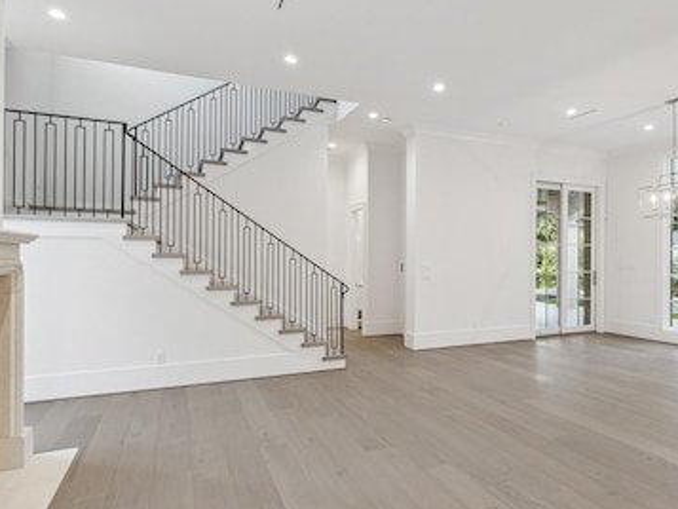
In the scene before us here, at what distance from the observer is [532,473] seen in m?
2.72

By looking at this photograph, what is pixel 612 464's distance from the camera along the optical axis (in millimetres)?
2753

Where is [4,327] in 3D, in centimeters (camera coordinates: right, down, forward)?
(-210, 48, 328)

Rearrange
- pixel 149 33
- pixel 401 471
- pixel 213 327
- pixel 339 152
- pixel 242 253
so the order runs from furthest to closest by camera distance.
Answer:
pixel 339 152 → pixel 242 253 → pixel 213 327 → pixel 149 33 → pixel 401 471

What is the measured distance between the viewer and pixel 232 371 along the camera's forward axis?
5384 mm

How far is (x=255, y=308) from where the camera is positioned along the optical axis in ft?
18.2

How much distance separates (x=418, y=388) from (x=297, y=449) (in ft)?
5.97

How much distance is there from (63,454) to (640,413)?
15.2 feet

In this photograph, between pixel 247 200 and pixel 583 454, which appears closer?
pixel 583 454

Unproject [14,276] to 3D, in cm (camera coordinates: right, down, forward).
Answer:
(-209, 15, 336)

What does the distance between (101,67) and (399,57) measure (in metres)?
5.26

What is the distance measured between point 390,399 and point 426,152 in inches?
162

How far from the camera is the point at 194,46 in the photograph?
15.4ft

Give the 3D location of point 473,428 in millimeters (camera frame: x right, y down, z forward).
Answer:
(1143, 1436, 3542)

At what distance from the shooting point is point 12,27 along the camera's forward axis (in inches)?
181

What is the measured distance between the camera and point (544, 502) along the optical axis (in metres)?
2.38

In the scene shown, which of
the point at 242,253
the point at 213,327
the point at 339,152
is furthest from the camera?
the point at 339,152

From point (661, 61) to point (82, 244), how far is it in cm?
617

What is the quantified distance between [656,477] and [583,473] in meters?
0.44

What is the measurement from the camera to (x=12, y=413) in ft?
10.8

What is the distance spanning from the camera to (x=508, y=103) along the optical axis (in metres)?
5.73

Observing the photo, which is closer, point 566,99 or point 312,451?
point 312,451
